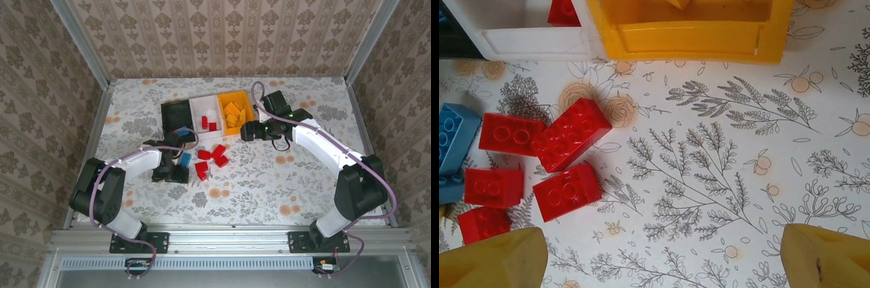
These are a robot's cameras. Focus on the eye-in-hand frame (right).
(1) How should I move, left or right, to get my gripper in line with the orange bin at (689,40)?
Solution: right
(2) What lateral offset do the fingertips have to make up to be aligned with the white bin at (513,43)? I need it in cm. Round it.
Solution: That's 12cm to the left.
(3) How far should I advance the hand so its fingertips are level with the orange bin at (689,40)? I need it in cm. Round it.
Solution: Roughly 13cm.
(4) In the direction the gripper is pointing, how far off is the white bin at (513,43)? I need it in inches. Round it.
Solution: That'd be 7in.
